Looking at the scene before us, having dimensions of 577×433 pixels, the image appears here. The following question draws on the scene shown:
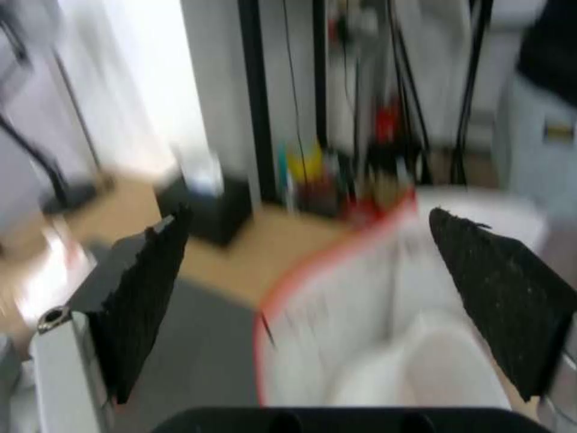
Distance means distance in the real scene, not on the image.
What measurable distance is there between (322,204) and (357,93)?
2.995 feet

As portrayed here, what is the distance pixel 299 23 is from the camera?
1097 mm

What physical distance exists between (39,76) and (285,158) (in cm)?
81.1

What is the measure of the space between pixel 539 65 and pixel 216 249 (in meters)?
0.825

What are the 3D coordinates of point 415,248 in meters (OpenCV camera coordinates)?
(0.090, 0.017, 0.208)

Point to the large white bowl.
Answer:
(421, 367)

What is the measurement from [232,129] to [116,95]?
36.4 cm

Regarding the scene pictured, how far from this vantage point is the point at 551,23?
2.174 ft

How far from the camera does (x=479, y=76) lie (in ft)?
7.830

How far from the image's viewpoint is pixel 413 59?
263.0 cm

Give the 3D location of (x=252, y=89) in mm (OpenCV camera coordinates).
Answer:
(-102, -263, 806)

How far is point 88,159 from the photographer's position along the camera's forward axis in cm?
104.0

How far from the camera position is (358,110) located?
1.765 m

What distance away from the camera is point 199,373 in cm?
48.7

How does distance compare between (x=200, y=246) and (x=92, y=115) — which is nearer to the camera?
(x=200, y=246)

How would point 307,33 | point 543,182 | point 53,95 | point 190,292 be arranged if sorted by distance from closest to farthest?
point 190,292 < point 543,182 < point 53,95 < point 307,33

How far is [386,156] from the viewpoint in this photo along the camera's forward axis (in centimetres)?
208.6

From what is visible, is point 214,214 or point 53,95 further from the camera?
point 53,95
